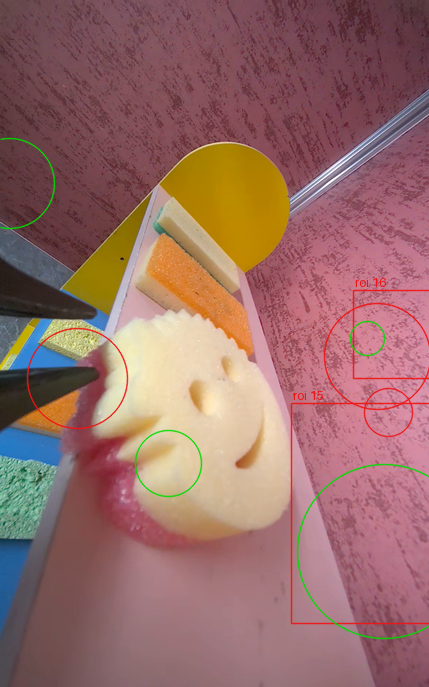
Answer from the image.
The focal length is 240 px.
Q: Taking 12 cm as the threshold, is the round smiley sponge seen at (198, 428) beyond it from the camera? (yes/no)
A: no
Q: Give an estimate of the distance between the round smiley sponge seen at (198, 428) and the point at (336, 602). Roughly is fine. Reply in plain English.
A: The Euclidean distance from the round smiley sponge seen at (198, 428) to the point at (336, 602) measures 17 cm.
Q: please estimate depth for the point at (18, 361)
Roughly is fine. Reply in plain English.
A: The range from the camera to the point at (18, 361) is 34 cm.
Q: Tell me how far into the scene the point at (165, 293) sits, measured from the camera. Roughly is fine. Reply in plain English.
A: The z-distance from the camera to the point at (165, 293) is 18 cm.
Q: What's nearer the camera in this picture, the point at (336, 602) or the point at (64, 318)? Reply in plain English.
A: The nearer to the camera, of the point at (336, 602) and the point at (64, 318), is the point at (64, 318).
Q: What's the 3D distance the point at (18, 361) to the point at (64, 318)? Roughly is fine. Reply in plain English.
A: Measured point to point, the point at (18, 361) and the point at (64, 318) are 34 cm apart.
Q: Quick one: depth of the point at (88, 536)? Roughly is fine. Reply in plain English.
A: From where the picture was taken, the point at (88, 536) is about 8 cm away.
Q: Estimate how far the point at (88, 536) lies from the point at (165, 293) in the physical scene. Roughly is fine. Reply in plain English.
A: A straight line from the point at (165, 293) to the point at (88, 536) would be 14 cm long.
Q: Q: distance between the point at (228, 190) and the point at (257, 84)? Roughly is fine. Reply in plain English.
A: Between the point at (228, 190) and the point at (257, 84), the distance is 34 cm.
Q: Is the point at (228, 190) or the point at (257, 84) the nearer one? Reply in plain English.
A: Of the point at (228, 190) and the point at (257, 84), the shallower in depth is the point at (228, 190).
